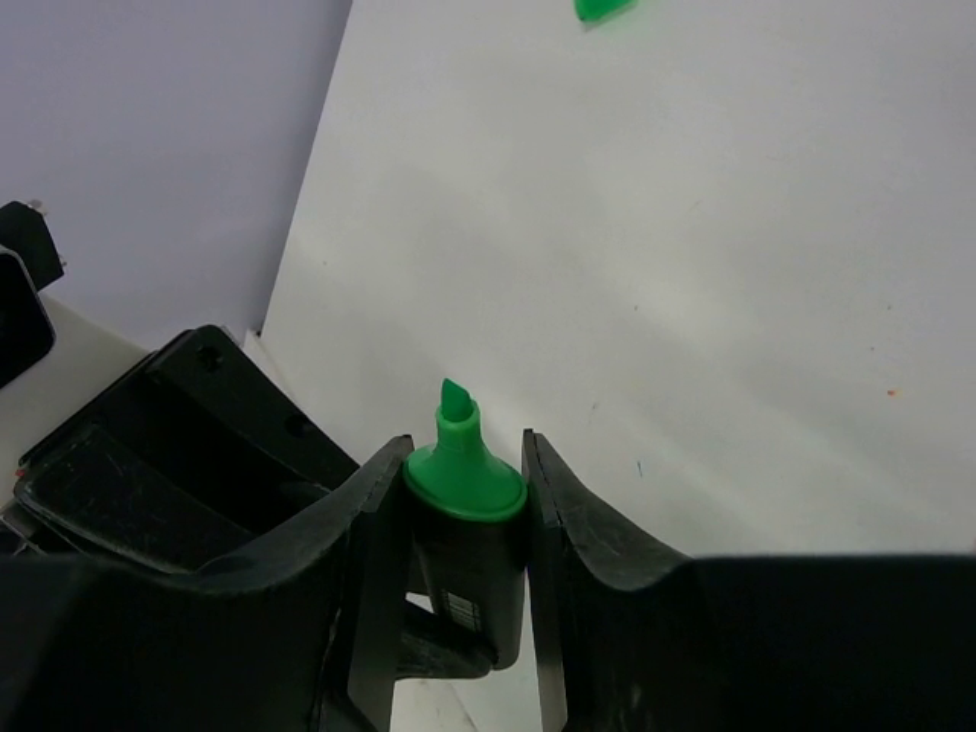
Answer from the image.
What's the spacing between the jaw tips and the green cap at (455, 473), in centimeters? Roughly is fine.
3
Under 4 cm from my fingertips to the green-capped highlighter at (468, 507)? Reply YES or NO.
NO
